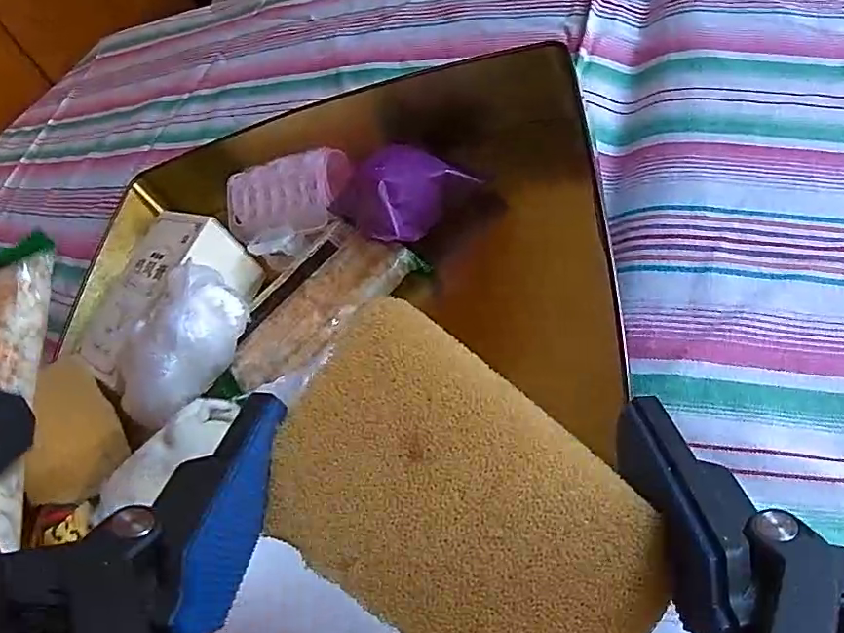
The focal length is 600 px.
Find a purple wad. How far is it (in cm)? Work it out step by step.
Pixel: (404, 186)
Endpoints: (351, 170), (443, 217)
Span in pixels = √((443 − 351)² + (217 − 170)²) = 103 px
Actual span ≈ 4.9 cm
Depth = focal length × actual span ÷ span in pixels = 600 × 4.9 ÷ 103 = 28.5 cm
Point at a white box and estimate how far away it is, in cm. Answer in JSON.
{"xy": [161, 264], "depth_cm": 27.3}
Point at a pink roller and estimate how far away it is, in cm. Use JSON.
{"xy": [287, 186], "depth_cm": 30.0}
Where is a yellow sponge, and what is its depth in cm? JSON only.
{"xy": [453, 498], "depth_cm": 9.4}
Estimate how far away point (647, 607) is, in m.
0.080
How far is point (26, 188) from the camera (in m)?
0.567
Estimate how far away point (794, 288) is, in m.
0.209
